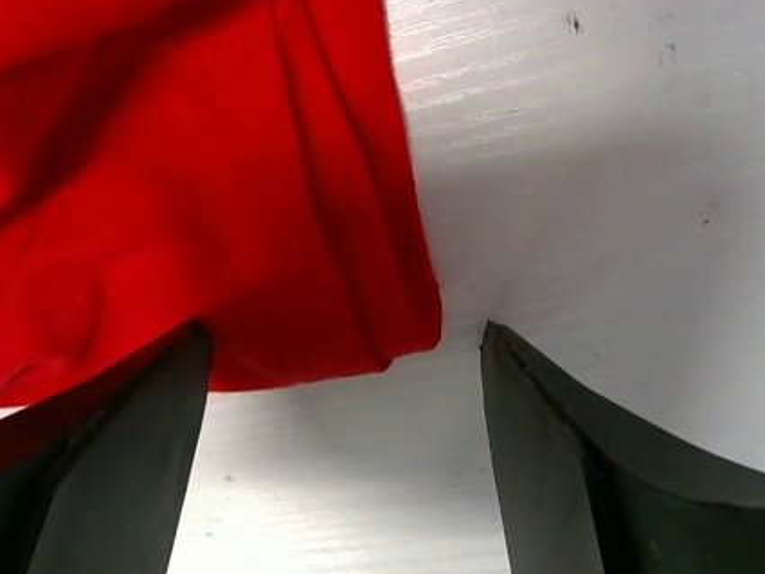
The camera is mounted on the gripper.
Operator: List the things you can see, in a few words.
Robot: Red fabric, a whitish surface with dark marks, two dark gripper fingers.
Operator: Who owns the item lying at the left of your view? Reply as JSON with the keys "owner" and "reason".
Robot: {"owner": null, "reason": "The photo doesn't show who owns it."}
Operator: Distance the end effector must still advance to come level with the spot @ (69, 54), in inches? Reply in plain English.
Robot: 1.0 inches in the pointing direction.
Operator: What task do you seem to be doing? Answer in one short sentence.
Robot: I seem to be handling or about to grasp a piece of red fabric, perhaps to fold or move it.
